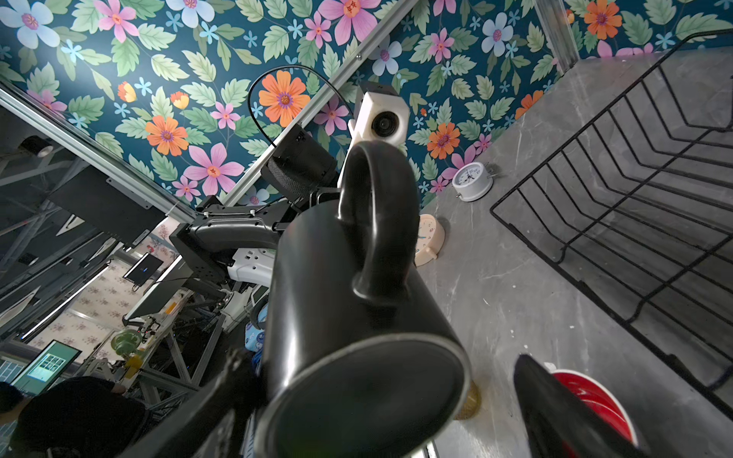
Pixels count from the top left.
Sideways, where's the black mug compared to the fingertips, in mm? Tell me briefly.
6 millimetres left, more or less.
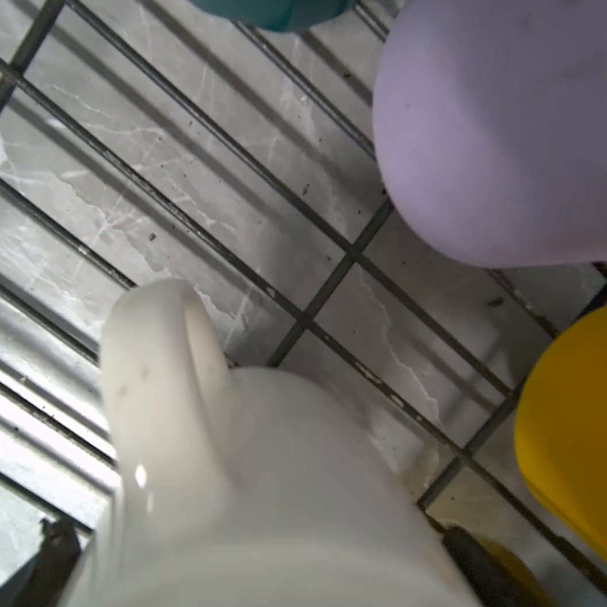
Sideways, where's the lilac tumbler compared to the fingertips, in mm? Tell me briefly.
53 millimetres right, more or less.
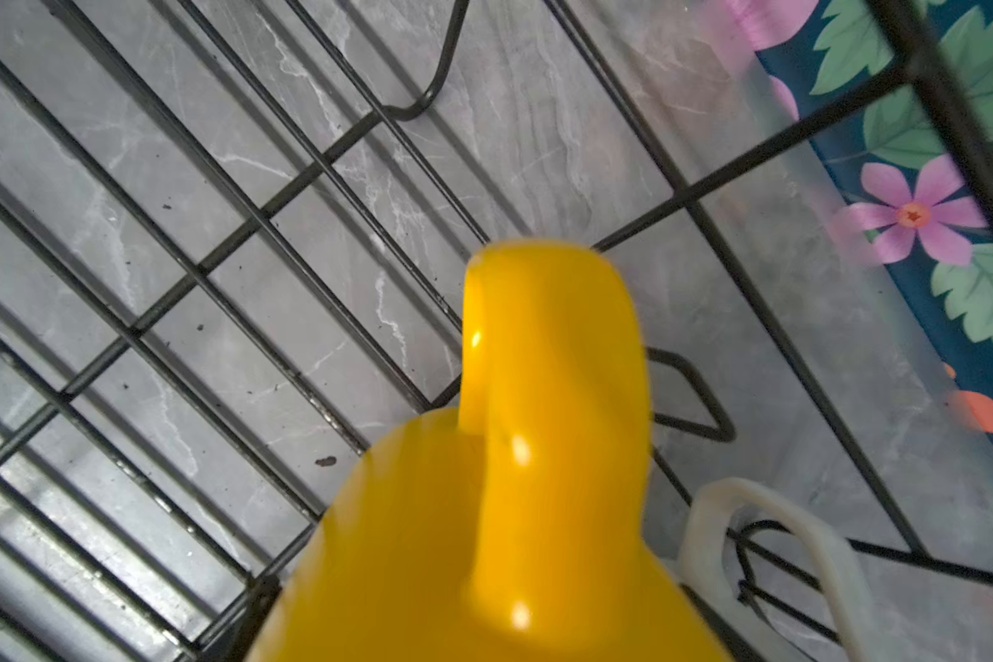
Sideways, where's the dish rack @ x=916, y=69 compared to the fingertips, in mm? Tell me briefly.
74 millimetres right, more or less.
